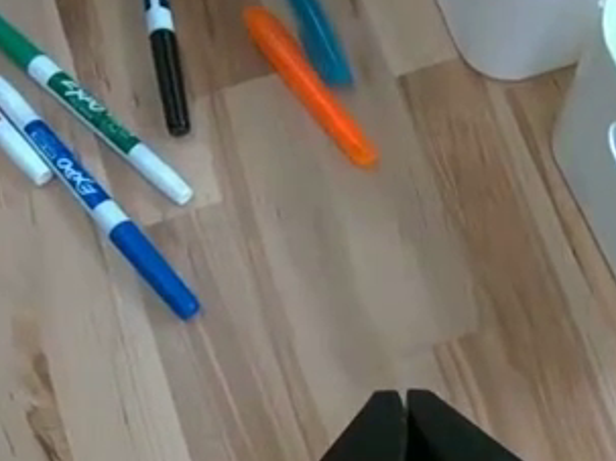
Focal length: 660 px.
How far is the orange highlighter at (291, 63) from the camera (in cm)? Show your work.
Real size ~ 8.9 cm
Endpoints: (249, 9), (370, 164)
Size in the image = sqrt((370 - 249)**2 + (164 - 9)**2) = 197 px
Depth = focal length * real size / size in the image = 660 * 8.9 / 197 = 29.8 cm
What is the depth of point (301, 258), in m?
0.275
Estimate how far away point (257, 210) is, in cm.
27.9
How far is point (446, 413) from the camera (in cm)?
9.5
